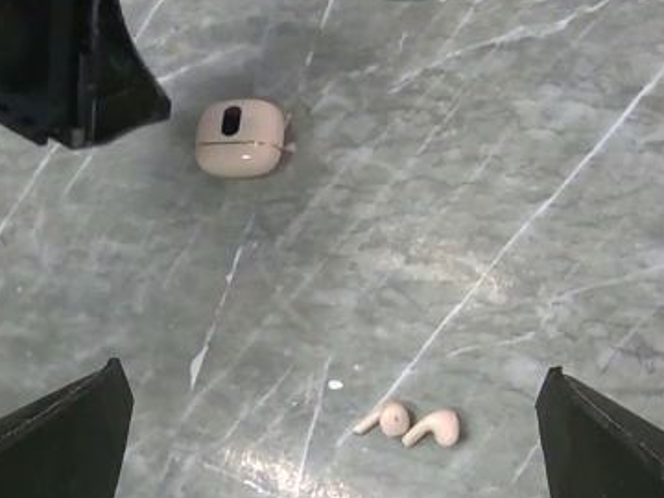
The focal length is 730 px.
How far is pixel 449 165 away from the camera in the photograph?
0.40 meters

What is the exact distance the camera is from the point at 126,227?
1.532 ft

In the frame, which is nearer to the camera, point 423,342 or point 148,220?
point 423,342

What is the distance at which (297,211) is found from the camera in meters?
0.42

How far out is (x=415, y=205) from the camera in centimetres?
40.0

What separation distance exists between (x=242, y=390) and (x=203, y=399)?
25 millimetres

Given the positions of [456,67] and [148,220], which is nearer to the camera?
[456,67]

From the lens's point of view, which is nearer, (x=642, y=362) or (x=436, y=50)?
(x=642, y=362)

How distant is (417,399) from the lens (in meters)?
0.38

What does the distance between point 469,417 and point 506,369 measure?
0.03 metres

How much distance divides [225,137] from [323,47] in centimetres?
8.1

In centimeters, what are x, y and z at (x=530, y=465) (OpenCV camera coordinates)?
(9.8, 10.7, 34.7)

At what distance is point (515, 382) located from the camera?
359 millimetres

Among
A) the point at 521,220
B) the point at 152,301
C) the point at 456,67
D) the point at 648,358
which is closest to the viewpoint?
the point at 648,358

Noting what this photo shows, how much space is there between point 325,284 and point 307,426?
0.260 ft

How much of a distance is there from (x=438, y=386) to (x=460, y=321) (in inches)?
1.40

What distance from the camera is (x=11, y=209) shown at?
0.51 metres

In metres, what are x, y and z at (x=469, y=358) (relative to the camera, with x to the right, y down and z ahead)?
(0.071, 0.057, 0.370)

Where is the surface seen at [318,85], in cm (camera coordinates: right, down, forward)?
(-0.8, -9.6, 43.9)

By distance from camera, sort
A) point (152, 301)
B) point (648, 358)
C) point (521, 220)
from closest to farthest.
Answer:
point (648, 358) → point (521, 220) → point (152, 301)

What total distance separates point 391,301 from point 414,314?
0.57 inches

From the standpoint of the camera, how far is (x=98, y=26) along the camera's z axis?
0.36m

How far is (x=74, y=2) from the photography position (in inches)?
13.49
